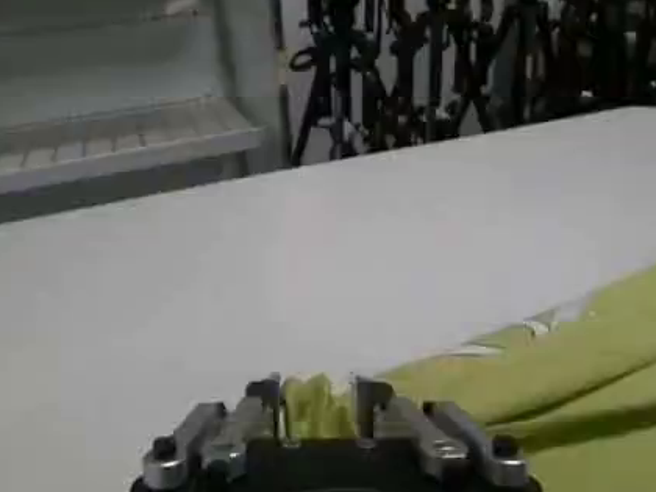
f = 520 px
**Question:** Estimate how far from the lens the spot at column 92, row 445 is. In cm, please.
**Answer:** approximately 26 cm

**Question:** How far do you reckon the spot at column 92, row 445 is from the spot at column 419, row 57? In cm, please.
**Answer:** approximately 128 cm

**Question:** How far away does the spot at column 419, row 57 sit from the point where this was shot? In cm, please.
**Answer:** approximately 134 cm

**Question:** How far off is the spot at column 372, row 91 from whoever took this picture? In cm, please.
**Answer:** approximately 113 cm

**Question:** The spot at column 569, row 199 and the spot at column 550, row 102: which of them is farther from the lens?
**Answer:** the spot at column 550, row 102

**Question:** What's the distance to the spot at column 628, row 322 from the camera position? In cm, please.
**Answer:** approximately 33 cm

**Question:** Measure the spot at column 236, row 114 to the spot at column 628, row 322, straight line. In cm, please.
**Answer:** approximately 100 cm

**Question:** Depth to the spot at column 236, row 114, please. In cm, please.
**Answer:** approximately 118 cm

